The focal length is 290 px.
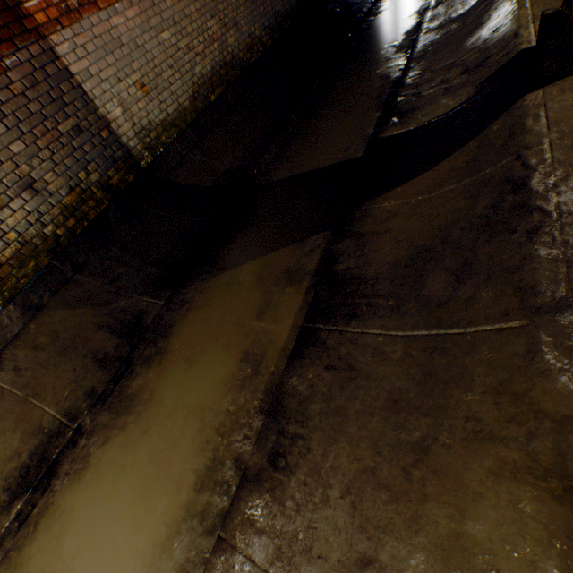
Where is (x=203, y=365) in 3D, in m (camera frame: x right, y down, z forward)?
(-0.69, 0.66, 2.38)

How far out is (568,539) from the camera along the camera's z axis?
0.81m

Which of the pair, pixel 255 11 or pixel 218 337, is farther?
pixel 255 11

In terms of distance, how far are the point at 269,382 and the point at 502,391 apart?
136 cm

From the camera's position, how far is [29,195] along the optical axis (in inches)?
124

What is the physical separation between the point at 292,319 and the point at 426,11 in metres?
6.81

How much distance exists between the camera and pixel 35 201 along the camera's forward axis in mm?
3193

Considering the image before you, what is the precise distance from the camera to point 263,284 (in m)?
2.71

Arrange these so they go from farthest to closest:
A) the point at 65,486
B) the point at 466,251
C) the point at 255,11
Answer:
the point at 255,11 > the point at 65,486 > the point at 466,251

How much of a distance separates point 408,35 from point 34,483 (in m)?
8.13

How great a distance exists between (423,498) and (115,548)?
73.9 inches

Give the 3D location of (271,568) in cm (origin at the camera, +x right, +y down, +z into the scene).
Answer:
(-7, 127, 129)

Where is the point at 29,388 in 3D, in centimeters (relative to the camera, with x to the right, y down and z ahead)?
(-246, 98, 275)

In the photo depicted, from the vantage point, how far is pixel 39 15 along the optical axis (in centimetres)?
310

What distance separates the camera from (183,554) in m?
1.60

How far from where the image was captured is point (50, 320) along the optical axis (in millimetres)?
3111

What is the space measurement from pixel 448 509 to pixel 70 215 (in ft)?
14.3

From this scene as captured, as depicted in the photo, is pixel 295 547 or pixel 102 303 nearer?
pixel 295 547

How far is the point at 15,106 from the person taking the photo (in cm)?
300

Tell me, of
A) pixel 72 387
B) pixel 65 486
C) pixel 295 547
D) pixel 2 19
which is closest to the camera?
pixel 295 547

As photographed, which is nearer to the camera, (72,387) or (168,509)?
(168,509)

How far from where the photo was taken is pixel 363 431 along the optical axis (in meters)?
1.45

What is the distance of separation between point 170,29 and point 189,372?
17.0 ft
